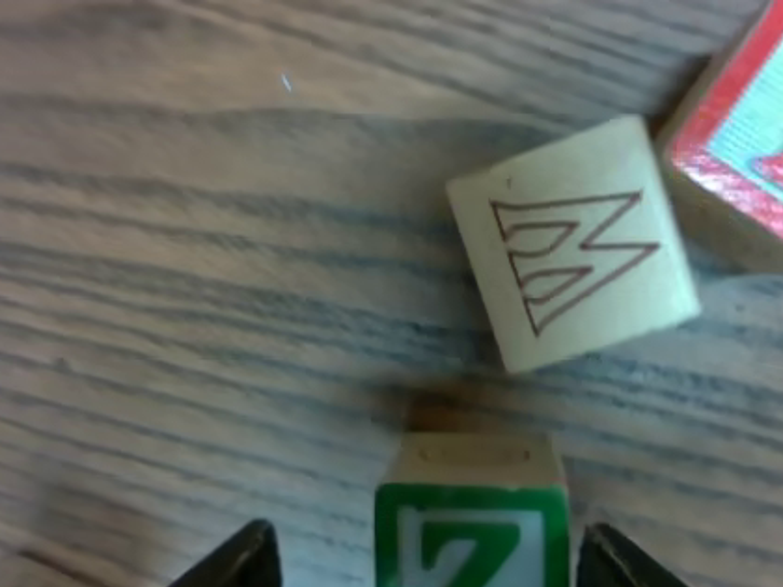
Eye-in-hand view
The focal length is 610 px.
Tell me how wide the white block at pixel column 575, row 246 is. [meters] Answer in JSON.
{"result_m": 0.029}
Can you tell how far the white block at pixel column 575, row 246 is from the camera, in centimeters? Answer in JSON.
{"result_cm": 8.6}
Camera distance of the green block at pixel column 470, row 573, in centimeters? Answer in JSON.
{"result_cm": 9.3}
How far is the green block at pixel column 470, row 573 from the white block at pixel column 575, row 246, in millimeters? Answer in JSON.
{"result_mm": 52}
